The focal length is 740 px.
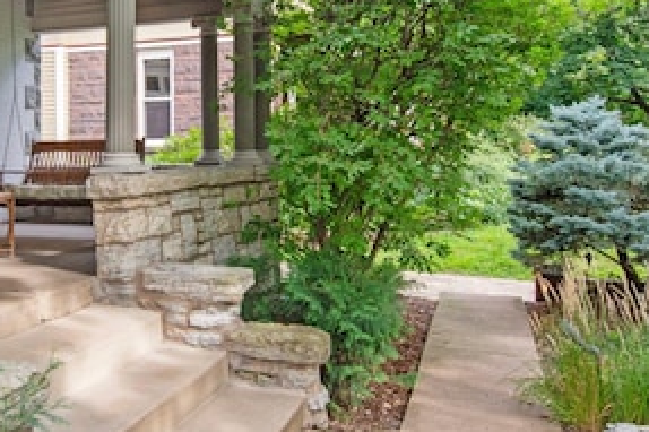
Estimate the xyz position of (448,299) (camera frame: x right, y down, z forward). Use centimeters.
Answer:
(107, 74, 710)

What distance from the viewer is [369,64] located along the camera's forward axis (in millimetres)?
4484

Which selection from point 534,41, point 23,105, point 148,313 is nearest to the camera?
point 148,313

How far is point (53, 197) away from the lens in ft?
17.6

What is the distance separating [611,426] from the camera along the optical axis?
3721 mm

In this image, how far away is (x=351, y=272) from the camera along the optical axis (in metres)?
4.66

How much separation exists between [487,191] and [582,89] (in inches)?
126

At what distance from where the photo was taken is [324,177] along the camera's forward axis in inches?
174

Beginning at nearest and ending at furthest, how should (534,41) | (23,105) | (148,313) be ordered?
(148,313)
(534,41)
(23,105)

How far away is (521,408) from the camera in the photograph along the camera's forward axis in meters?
4.28

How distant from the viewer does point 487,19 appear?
4.54 m

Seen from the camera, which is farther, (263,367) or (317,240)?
(317,240)

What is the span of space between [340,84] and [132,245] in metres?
1.52

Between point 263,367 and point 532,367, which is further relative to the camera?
point 532,367

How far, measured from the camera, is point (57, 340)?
3.18 m

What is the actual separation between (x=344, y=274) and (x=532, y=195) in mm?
2548

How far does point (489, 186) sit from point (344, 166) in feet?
20.5

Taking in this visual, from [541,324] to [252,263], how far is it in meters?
2.41

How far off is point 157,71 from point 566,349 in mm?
8386

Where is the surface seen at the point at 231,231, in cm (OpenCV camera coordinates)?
(-71, 12, 558)

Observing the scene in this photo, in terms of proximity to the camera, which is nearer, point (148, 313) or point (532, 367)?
point (148, 313)

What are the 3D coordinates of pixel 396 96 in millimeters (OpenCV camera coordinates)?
(409, -717, 4497)

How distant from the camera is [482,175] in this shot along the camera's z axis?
403 inches
